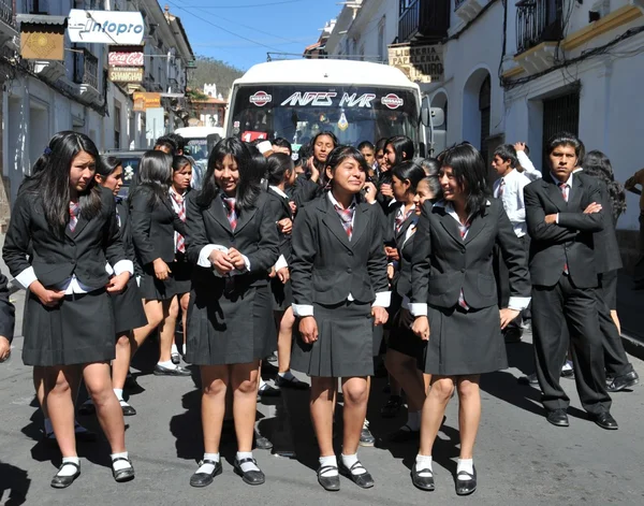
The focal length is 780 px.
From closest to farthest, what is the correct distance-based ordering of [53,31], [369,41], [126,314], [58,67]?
[126,314] < [53,31] < [58,67] < [369,41]

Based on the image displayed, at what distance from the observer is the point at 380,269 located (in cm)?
430

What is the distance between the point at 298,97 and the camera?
9.36m

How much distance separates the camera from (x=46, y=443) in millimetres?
4836

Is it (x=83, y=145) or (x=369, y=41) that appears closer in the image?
(x=83, y=145)

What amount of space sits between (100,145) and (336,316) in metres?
27.7

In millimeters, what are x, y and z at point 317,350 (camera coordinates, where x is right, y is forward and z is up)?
(-26, 4105, -516)

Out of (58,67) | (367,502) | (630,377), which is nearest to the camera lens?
(367,502)

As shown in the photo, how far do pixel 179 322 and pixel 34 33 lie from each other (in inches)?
453

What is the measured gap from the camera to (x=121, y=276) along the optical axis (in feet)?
14.0

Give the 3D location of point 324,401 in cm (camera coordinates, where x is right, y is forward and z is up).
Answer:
(1, 417, -79)

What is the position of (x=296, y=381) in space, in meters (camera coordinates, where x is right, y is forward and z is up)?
(-0.20, 6.31, -1.05)

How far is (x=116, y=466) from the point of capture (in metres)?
4.19

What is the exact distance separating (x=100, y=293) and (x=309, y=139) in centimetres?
541

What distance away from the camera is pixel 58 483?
408cm

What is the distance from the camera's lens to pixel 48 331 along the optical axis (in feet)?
13.3

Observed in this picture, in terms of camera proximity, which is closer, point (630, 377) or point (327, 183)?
point (327, 183)

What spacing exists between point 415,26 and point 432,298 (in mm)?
20917

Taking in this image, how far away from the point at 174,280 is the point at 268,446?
79.8 inches

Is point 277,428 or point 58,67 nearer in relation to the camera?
point 277,428

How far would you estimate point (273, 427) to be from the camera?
5230mm

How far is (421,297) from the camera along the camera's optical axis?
164 inches

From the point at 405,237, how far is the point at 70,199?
2.04 metres
